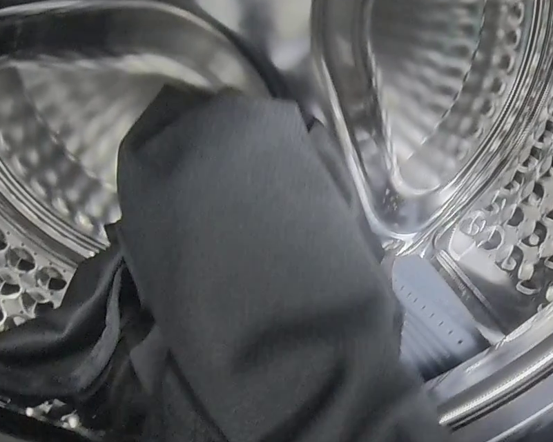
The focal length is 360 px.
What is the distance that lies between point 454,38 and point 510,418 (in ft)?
0.98

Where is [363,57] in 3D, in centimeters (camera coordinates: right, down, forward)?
(5.5, -11.7, 24.2)

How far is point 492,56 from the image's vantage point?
0.28 m

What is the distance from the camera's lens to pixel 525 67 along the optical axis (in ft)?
0.87

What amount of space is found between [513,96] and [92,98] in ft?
1.15

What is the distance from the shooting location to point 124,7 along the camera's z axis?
216 millimetres

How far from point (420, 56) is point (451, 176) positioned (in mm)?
117

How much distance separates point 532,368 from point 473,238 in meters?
0.21

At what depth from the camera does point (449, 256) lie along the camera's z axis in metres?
0.29

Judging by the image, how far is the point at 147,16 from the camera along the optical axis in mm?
219

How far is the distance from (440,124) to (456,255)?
12.1 centimetres

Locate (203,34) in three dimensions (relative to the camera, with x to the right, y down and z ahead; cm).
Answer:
(-5.1, -11.7, 22.5)

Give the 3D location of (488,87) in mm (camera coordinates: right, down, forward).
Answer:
(187, -133, 287)

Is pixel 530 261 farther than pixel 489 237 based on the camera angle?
No

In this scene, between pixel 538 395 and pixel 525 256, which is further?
pixel 525 256

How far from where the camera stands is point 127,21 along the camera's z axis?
0.727ft

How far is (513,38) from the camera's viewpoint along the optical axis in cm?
26.9

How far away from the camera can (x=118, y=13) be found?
0.22 m

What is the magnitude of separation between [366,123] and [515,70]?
161 millimetres

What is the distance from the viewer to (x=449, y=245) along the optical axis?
29.8 centimetres

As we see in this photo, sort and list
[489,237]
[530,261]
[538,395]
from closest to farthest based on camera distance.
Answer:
1. [538,395]
2. [530,261]
3. [489,237]

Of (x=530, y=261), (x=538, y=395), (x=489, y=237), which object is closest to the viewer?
(x=538, y=395)
